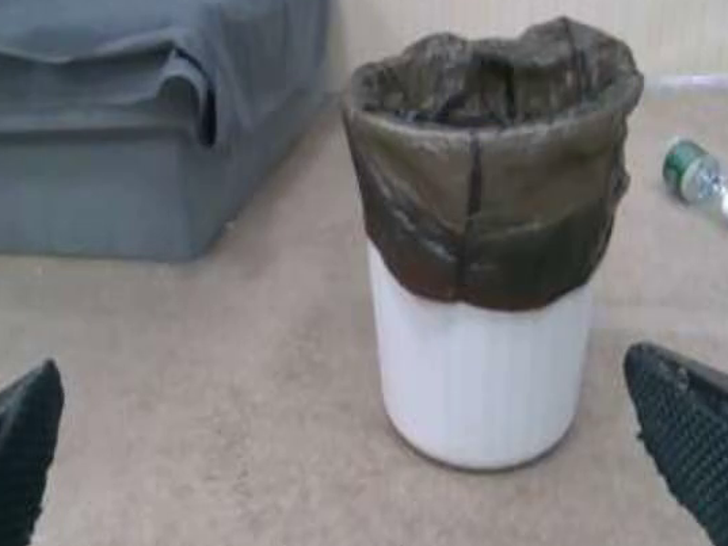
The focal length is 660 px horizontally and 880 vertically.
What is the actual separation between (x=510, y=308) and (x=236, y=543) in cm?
28.3

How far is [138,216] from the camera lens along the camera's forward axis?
3.413ft

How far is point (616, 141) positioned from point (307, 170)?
2.718 ft

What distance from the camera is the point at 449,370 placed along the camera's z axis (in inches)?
23.52

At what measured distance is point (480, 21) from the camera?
5.310ft

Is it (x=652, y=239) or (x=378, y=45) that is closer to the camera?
(x=652, y=239)

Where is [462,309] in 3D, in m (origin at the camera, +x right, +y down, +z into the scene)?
(0.081, 0.025, 0.570)

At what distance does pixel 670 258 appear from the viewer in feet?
3.021

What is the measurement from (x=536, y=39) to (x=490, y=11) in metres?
0.954

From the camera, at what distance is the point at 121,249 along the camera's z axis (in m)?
1.073

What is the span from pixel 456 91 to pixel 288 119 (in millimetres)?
729

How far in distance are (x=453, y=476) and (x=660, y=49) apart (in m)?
1.201

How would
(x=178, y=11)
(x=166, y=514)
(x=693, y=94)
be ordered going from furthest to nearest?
(x=693, y=94) > (x=178, y=11) > (x=166, y=514)

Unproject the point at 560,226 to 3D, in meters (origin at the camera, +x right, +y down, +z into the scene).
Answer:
(0.153, -0.026, 0.548)

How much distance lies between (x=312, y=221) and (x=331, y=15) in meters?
0.697

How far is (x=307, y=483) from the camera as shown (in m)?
0.625

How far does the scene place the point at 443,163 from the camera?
1.711ft

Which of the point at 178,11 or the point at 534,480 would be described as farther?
the point at 178,11

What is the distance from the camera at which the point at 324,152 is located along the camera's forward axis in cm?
138.2

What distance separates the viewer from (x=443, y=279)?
564 millimetres

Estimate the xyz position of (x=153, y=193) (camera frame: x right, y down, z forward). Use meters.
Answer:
(-0.329, -0.093, 1.014)

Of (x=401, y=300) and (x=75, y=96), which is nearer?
(x=401, y=300)

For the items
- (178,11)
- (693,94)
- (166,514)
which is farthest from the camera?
(693,94)
